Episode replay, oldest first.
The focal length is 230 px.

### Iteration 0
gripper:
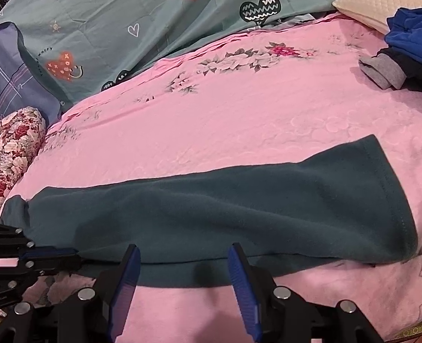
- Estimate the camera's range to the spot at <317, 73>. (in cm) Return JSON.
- {"answer_cm": 36.2}
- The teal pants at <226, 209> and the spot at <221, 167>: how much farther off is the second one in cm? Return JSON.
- {"answer_cm": 6.4}
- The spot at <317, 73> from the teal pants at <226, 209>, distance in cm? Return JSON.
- {"answer_cm": 34.0}
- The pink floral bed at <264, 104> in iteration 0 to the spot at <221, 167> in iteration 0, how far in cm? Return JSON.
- {"answer_cm": 14.9}
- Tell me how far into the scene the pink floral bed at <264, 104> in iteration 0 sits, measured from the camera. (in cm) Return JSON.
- {"answer_cm": 32.3}

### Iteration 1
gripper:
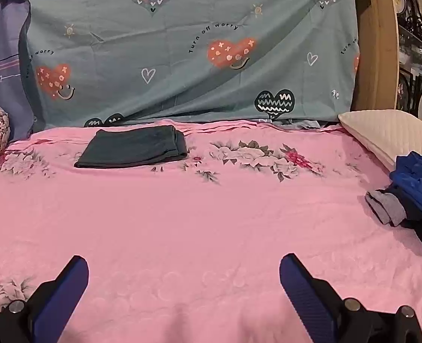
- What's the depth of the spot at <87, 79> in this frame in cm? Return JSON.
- {"answer_cm": 63.1}
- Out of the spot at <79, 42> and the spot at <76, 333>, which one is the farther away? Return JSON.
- {"answer": "spot at <79, 42>"}
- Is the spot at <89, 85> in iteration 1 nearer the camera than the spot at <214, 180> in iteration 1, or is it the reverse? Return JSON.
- {"answer": "spot at <214, 180> in iteration 1"}
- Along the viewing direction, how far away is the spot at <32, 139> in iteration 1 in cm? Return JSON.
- {"answer_cm": 60.5}
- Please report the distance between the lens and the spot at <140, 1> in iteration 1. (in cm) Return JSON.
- {"answer_cm": 54.7}
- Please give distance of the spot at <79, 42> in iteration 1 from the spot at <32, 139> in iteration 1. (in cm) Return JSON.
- {"answer_cm": 36.4}
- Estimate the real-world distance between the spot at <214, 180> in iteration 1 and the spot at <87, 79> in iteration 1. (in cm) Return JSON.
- {"answer_cm": 55.0}
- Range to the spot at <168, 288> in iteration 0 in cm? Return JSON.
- {"answer_cm": 15.1}
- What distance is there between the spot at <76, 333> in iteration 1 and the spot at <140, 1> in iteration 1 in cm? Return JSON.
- {"answer_cm": 80.0}
